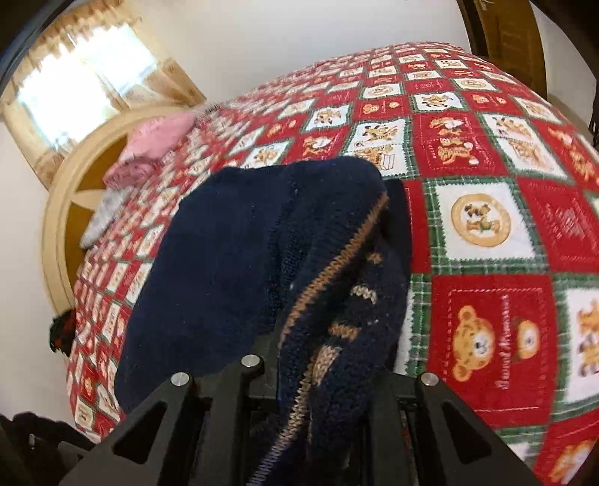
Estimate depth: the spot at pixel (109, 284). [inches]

The spot at pixel (109, 284) sits 16.3 inches from the camera.

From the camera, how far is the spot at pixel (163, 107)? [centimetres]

The spot at pixel (163, 107) sits 129.1 centimetres from the camera.

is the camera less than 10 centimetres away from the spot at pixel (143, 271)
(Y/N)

N

